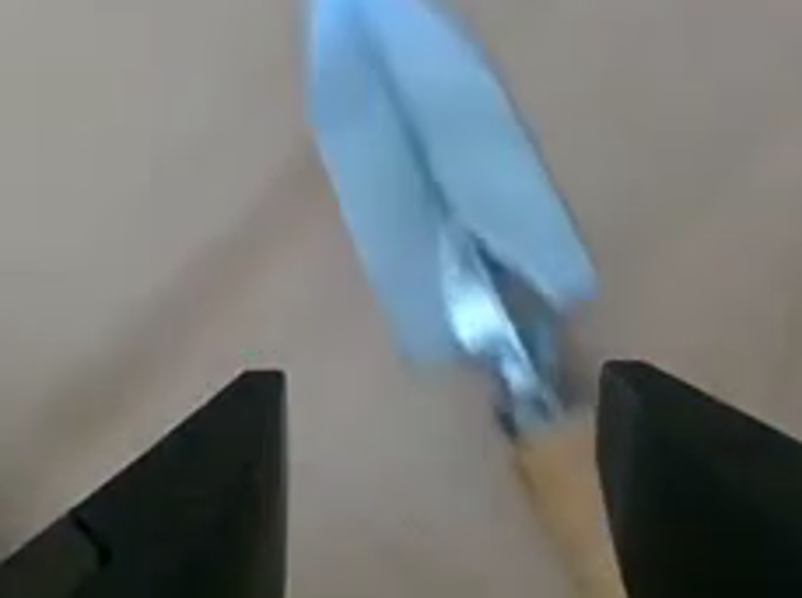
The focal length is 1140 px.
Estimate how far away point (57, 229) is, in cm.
21.8
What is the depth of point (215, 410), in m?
0.09
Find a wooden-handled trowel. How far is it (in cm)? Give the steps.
Location: (425, 176)
Endpoints: (403, 352), (591, 259)
Apparent span = √((591 − 403)² + (352 − 259)²) = 210 px
Physical span ≈ 3.6 cm
Depth = focal length × physical span / apparent span = 1140 × 3.6 / 210 = 19.5 cm
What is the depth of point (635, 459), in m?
0.10
